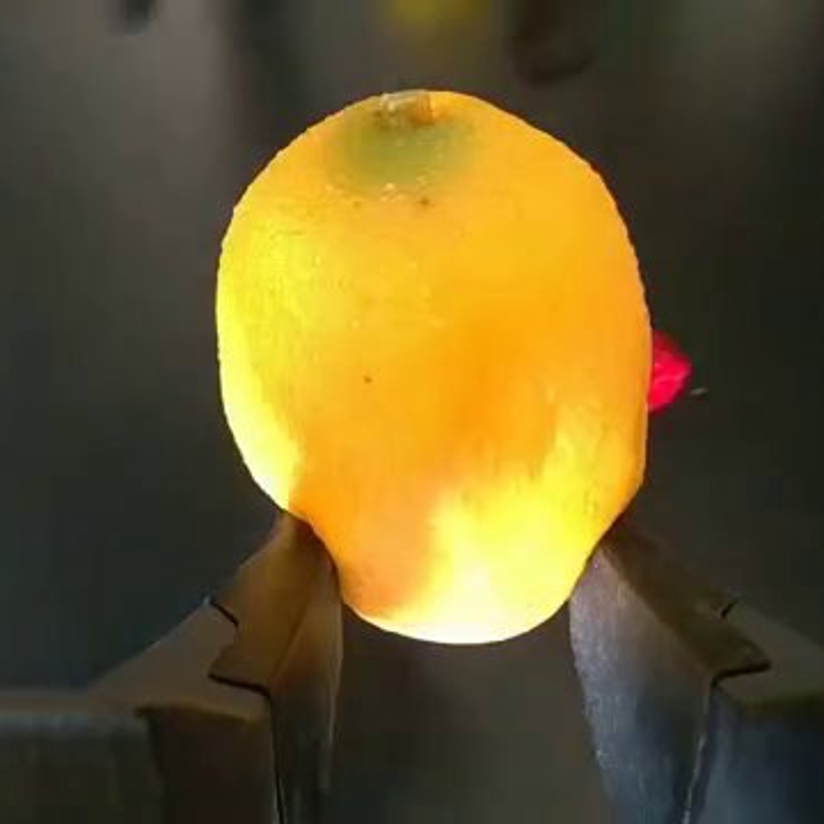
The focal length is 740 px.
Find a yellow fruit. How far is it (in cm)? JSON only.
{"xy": [433, 319], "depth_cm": 8.1}
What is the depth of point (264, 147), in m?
0.28
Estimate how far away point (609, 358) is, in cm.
8.8
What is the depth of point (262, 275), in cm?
9.0
